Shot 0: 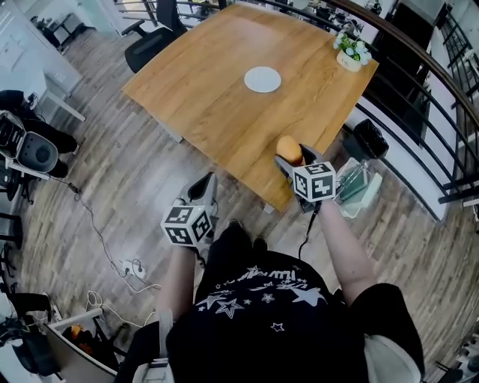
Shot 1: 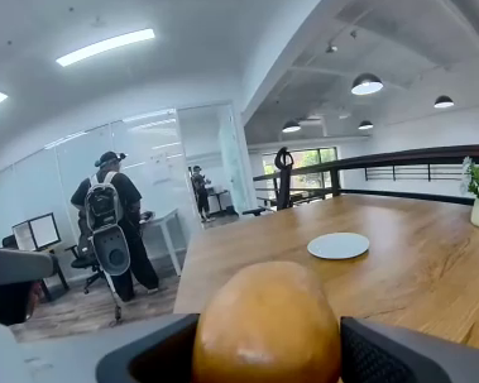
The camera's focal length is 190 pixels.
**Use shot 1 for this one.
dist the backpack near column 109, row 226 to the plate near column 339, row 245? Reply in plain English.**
The backpack near column 109, row 226 and the plate near column 339, row 245 are 1.86 m apart.

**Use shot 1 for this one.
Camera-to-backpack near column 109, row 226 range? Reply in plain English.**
From the lens, the backpack near column 109, row 226 is about 1.59 m away.

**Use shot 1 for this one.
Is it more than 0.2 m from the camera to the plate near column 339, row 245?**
yes

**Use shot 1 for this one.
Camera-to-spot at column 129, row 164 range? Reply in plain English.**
Looking through the camera, the spot at column 129, row 164 is about 3.04 m away.

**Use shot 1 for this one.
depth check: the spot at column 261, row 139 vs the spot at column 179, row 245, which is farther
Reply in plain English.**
Of the spot at column 261, row 139 and the spot at column 179, row 245, the camera is farther from the spot at column 261, row 139.

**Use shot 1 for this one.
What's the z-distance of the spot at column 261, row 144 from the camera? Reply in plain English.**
The spot at column 261, row 144 appears at a camera distance of 6.10 m.

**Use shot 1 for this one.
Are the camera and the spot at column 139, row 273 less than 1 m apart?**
no

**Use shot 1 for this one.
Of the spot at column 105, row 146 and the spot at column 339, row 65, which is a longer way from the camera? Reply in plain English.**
Of the spot at column 105, row 146 and the spot at column 339, row 65, the more remote from the camera is the spot at column 339, row 65.

